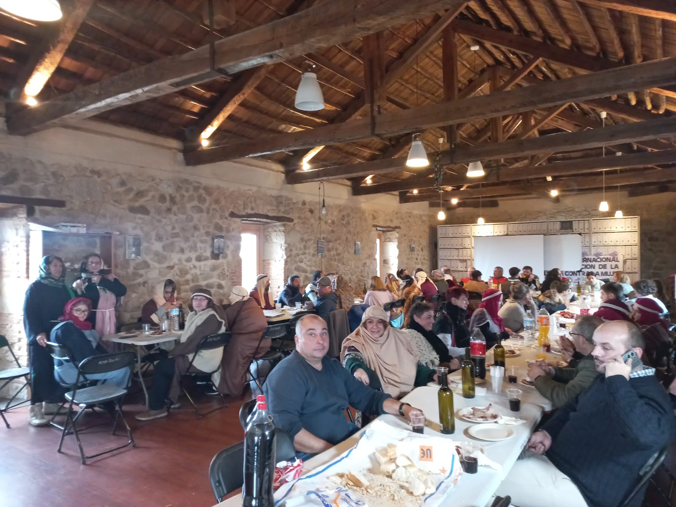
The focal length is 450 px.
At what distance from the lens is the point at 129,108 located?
18.0 feet

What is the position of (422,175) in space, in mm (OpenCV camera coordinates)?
(1646, -1523, 8703)

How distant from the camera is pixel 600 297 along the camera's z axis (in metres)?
7.67

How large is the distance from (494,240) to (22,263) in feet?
35.8

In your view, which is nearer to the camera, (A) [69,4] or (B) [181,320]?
(A) [69,4]

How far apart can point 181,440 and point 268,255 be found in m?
4.79

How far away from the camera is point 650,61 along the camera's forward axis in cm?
376

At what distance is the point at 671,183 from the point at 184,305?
36.2 ft

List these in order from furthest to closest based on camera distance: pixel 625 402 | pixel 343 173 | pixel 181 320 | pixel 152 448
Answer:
pixel 343 173
pixel 181 320
pixel 152 448
pixel 625 402

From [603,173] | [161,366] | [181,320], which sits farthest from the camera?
[603,173]

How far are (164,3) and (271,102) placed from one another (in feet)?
7.67

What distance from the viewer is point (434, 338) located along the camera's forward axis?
3.56 meters

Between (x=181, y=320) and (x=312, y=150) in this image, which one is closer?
(x=181, y=320)

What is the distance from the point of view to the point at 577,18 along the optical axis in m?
4.67

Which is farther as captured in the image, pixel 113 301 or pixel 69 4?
pixel 113 301

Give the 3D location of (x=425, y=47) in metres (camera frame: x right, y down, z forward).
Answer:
(1.35, -3.18, 6.92)

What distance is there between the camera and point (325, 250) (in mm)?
9141

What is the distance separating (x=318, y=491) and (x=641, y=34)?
5.11 m

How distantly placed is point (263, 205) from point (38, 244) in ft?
12.0

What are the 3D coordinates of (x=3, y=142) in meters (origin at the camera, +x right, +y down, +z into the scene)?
(-3.36, -1.11, 4.50)

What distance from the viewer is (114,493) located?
2869 millimetres

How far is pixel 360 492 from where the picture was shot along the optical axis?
1414 mm

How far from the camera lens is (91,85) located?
13.0ft
